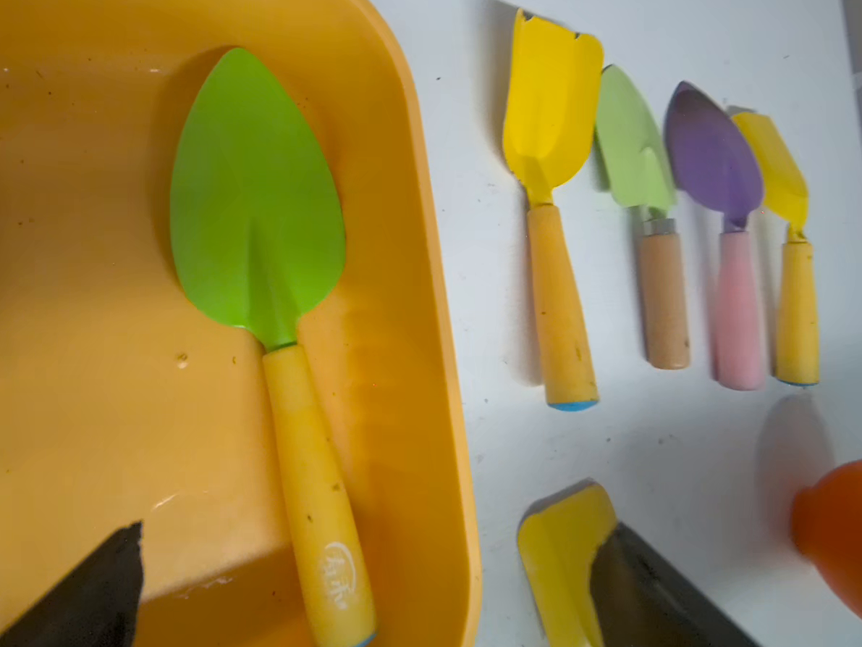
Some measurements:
<question>If you stood opposite the camera facing the lens, which side is the green pointed shovel at column 254, row 197 on, right or left?</question>
<answer>right</answer>
<question>If the yellow shovel at column 553, row 88's image x-coordinate (increasing rightward) were mistakenly reported using the green pointed shovel at column 254, row 197's, would the value be too small or too large?</question>
<answer>too small</answer>
<question>With y measured upward from the image's bottom edge, is the y of the yellow shovel at column 553, row 88 greater than the y of the green pointed shovel at column 254, row 197?</question>
<answer>yes</answer>
